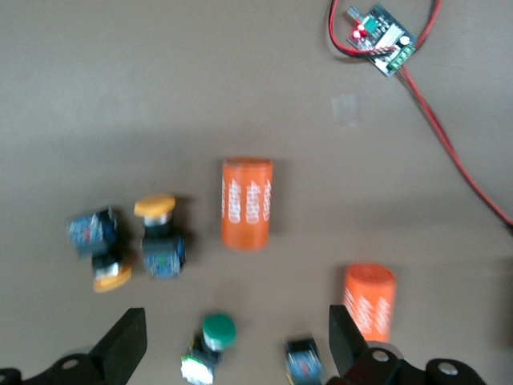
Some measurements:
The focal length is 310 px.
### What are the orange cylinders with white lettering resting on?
They are resting on a plain grey surface.

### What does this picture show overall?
It shows a robot gripper's dark jaws over a grey surface with orange cylinders, colourful push buttons on blue parts, and a small circuit board with red wiring.

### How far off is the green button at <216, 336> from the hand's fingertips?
approx. 18.9cm

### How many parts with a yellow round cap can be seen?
Two

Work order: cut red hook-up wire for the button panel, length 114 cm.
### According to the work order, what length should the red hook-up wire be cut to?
114 cm

